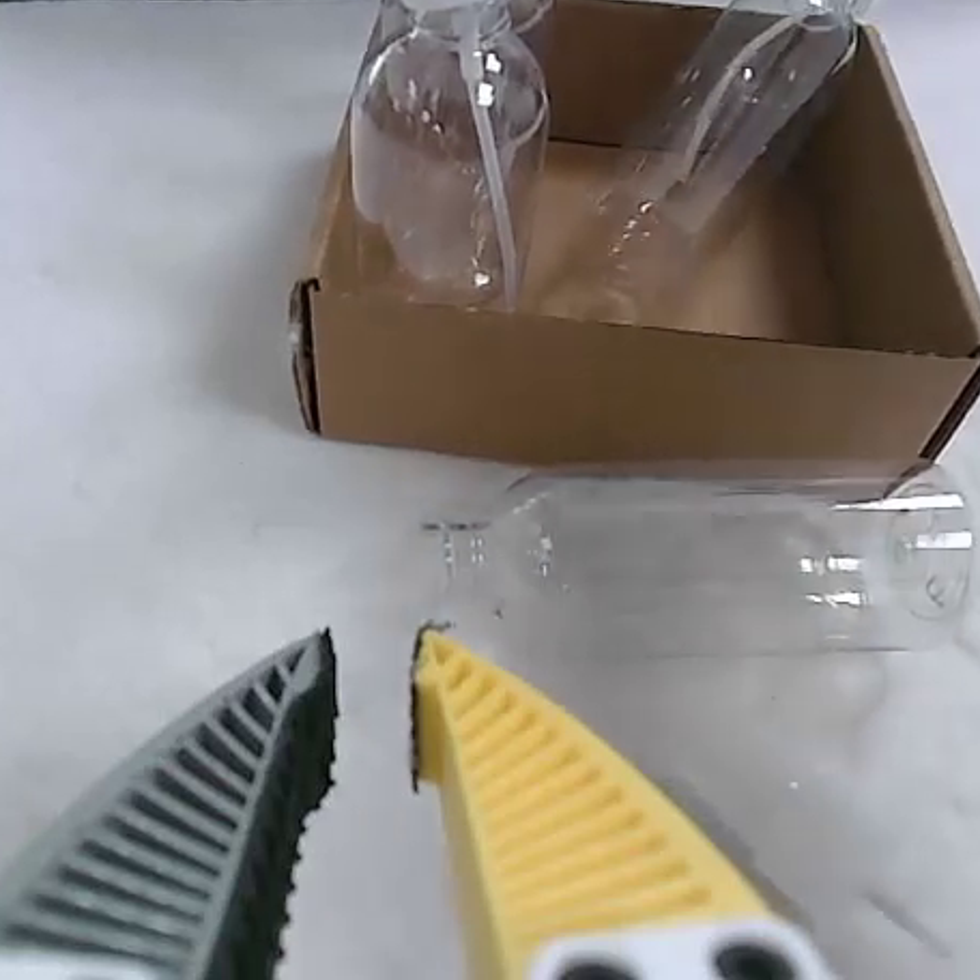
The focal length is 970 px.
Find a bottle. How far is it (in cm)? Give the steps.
Pixel: (690, 168)
Endpoints: (672, 86), (778, 167)
Size in the image = √((778 − 672)² + (167 − 86)²) = 133 px
Physical size ≈ 4.3 cm
Distance from the camera = focal length × physical size / size in the image = 970 × 4.3 / 133 = 31.4 cm
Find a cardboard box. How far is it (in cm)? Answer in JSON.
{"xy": [828, 366], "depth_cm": 21.3}
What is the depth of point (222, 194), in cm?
30.9
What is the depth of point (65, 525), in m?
0.226
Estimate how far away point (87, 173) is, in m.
0.315
